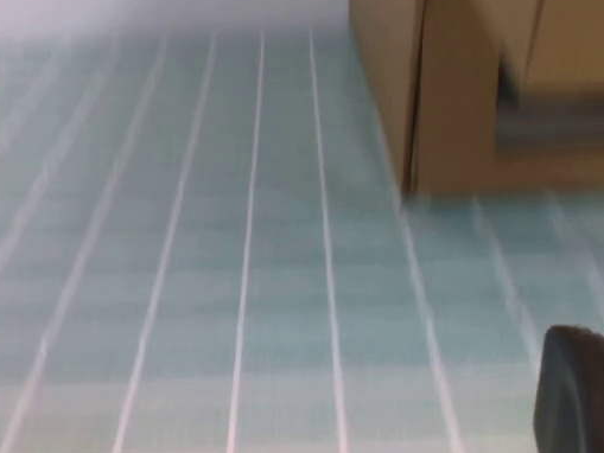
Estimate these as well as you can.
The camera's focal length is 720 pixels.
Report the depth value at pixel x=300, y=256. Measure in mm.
~415 mm
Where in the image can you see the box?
x=471, y=77
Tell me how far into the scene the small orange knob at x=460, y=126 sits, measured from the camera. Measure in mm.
I don't see any small orange knob in this image.
